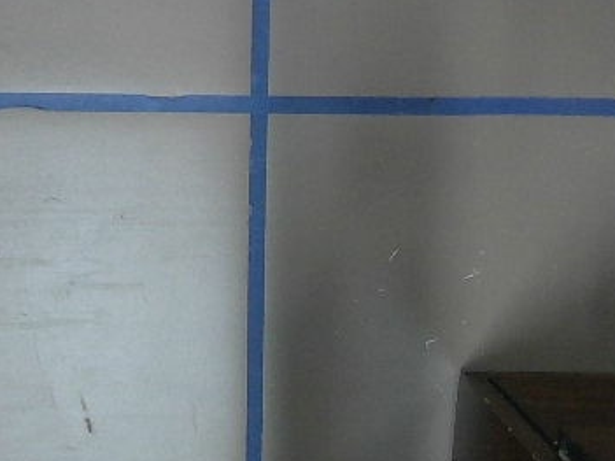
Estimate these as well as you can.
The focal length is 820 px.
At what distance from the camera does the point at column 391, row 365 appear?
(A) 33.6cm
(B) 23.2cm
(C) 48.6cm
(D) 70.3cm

C

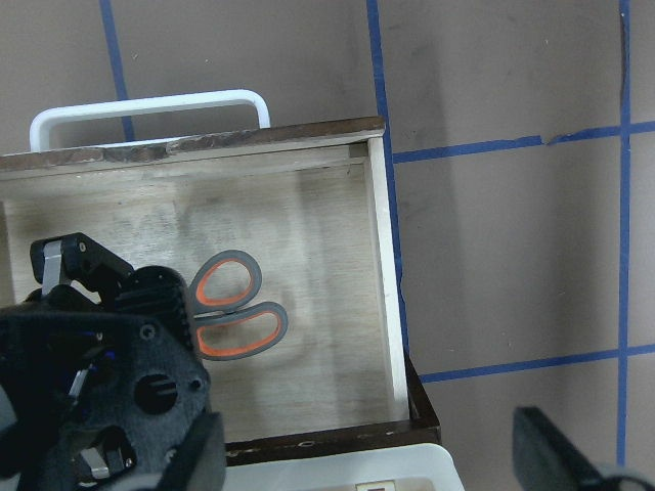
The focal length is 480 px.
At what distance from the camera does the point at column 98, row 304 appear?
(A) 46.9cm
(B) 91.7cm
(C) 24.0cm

C

